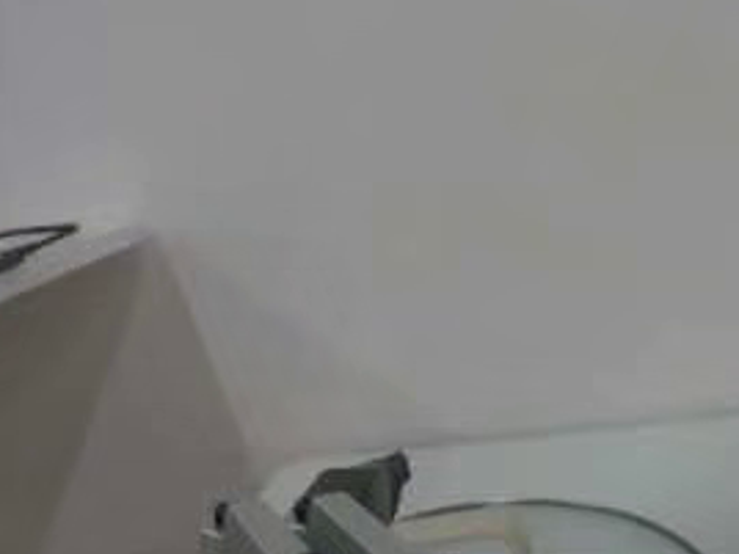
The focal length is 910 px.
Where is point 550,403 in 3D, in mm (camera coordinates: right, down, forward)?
(141, 99, 699)

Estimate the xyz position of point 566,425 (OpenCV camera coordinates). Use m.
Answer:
(0.154, 0.116, 0.697)

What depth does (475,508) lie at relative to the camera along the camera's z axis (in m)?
0.604

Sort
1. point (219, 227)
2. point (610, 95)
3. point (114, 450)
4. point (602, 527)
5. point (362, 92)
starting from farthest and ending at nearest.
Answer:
point (114, 450)
point (219, 227)
point (362, 92)
point (610, 95)
point (602, 527)

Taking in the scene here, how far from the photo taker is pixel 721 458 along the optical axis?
59.0cm

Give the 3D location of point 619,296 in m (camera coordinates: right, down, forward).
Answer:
(0.188, 0.015, 0.665)

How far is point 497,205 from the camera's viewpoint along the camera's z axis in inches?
26.59

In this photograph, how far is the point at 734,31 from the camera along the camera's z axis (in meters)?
0.600

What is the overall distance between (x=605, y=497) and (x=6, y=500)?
540mm

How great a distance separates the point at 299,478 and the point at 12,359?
0.268 metres

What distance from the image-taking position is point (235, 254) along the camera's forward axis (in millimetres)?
742

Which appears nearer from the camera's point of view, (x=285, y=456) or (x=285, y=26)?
(x=285, y=26)

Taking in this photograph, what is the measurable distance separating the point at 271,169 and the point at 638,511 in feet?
1.214

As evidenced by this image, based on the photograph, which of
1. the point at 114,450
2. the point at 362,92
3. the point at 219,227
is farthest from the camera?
the point at 114,450

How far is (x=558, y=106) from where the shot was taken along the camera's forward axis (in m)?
0.646

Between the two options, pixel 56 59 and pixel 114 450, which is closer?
pixel 56 59

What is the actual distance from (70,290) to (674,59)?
51.0 centimetres

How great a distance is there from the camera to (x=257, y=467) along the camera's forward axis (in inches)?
30.92

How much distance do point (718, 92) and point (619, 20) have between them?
0.088 m

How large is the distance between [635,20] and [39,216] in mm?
487

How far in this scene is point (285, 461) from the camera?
77.7cm

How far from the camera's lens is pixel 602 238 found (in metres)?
0.659

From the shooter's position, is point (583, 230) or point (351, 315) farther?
point (351, 315)
